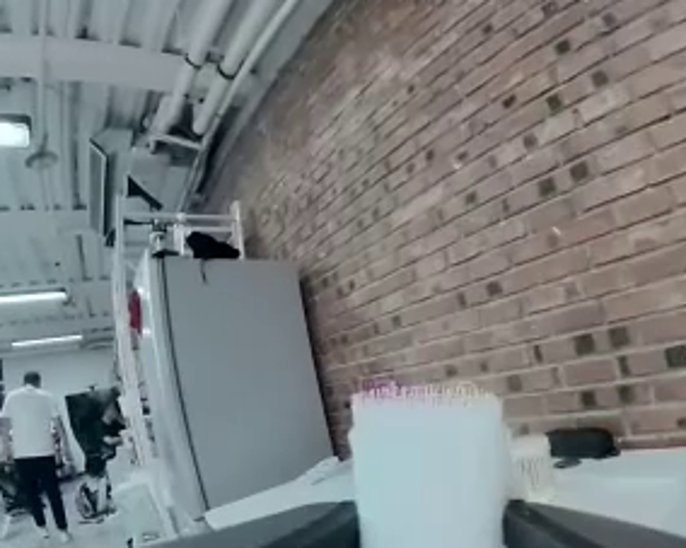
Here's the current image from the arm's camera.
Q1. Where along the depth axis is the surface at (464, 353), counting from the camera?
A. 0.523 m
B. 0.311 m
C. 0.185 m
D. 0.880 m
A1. D.

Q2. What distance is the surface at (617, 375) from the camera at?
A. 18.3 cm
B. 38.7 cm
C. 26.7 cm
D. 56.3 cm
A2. D.

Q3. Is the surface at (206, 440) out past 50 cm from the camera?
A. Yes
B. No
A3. A.

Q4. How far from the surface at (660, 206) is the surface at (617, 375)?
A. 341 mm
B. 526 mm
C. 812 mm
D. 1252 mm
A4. A.

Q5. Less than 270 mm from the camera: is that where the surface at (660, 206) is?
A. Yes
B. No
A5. B.

